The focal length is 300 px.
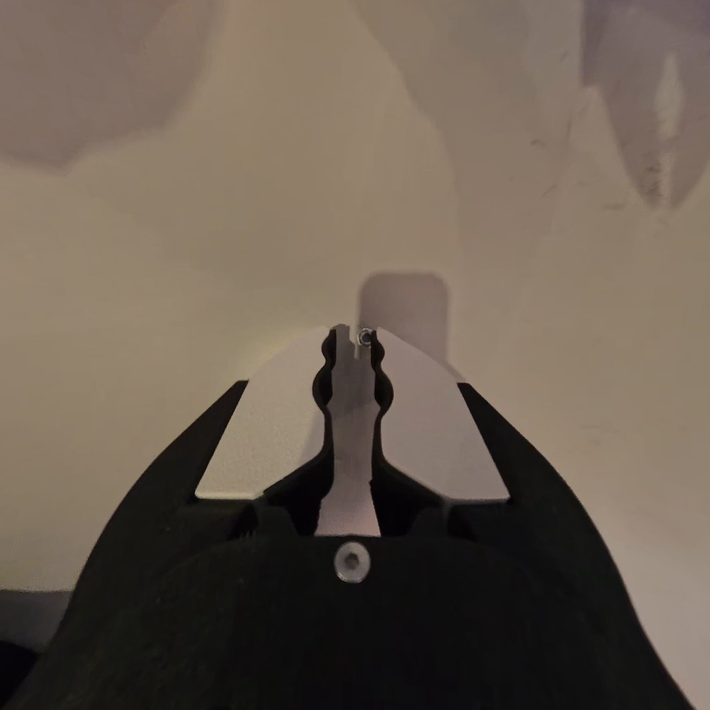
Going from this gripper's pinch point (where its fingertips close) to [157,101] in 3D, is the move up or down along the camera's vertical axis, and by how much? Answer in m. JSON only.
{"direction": "up", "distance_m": 0.124}

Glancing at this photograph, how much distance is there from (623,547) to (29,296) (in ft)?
1.160

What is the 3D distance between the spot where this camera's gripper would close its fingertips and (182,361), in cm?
9.4

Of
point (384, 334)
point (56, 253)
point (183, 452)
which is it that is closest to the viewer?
point (183, 452)

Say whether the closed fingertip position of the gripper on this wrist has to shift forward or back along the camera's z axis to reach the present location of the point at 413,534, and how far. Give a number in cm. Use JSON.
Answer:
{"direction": "back", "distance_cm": 8.7}

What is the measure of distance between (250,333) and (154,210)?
0.269ft

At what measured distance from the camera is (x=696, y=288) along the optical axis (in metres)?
0.169

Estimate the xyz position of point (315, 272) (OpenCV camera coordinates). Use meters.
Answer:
(-0.021, -0.045, 0.162)

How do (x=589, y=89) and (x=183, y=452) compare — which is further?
(x=589, y=89)

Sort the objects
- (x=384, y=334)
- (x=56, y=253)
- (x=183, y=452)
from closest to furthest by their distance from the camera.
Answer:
(x=183, y=452) < (x=384, y=334) < (x=56, y=253)

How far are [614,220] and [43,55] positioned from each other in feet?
1.042

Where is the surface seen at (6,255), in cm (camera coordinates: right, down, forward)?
(-18.2, -5.2, 15.5)

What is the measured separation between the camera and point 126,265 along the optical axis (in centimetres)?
15.8

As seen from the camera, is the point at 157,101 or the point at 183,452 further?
the point at 157,101

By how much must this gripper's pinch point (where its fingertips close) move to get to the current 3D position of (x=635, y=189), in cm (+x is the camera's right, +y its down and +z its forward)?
(15.8, -8.3, 2.4)

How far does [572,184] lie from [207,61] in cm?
20.8

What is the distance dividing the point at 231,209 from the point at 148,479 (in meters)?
0.143

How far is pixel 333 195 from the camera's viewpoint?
0.161 meters

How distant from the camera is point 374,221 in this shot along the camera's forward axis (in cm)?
16.2

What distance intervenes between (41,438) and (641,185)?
0.354 m

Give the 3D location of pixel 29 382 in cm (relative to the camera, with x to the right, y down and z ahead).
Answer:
(-17.1, 1.4, 15.7)

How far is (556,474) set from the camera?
6.7 centimetres

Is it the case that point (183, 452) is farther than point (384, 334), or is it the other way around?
point (384, 334)

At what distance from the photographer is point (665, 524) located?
170 mm

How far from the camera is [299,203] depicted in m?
0.161

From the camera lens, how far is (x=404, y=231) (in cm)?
16.3

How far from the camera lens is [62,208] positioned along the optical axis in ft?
0.512
